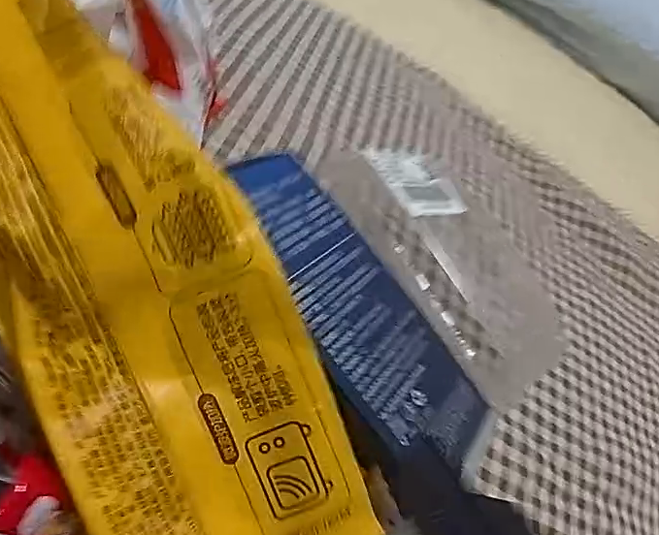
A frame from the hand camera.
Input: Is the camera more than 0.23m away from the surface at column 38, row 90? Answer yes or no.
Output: no
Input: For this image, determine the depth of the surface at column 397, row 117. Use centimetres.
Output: 44.8cm
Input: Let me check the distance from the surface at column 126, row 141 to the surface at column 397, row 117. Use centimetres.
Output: 32.2cm
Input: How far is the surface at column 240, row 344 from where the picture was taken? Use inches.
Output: 6.3in
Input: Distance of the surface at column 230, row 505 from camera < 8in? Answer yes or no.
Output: yes
